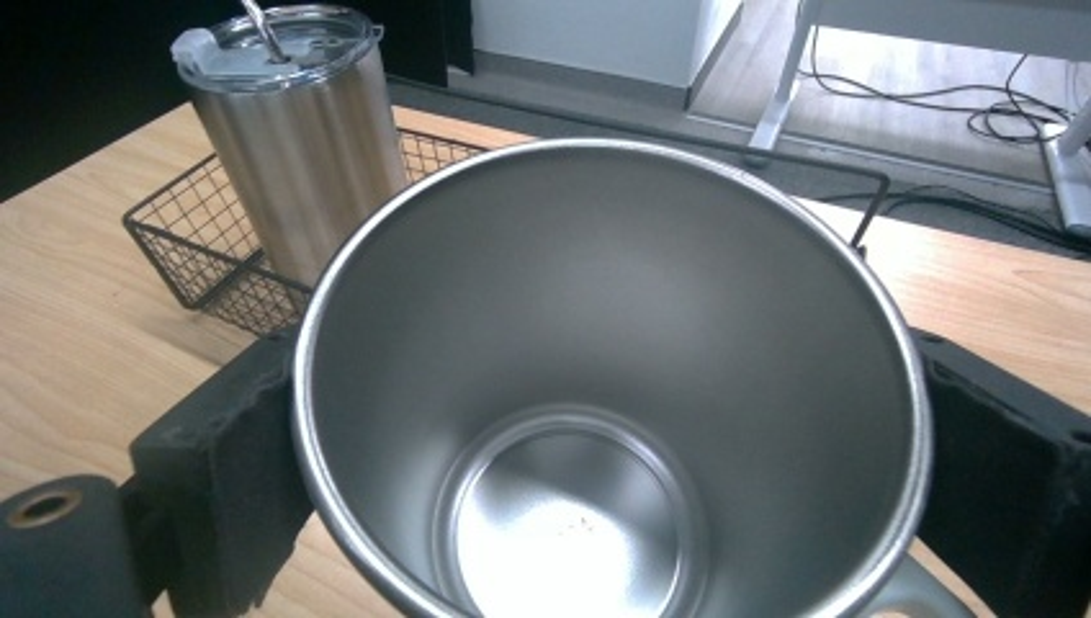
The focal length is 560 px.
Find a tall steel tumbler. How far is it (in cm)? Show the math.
Location: (289, 101)
Endpoints: (224, 169), (388, 93)
Size in pixels = sqrt((388 - 224)**2 + (169 - 93)**2) = 181 px
True size ~ 8.4 cm
Distance = focal length * true size / size in pixels = 560 * 8.4 / 181 = 26.0 cm
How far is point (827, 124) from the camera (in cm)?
169.8
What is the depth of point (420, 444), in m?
0.098
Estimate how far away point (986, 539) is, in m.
0.068
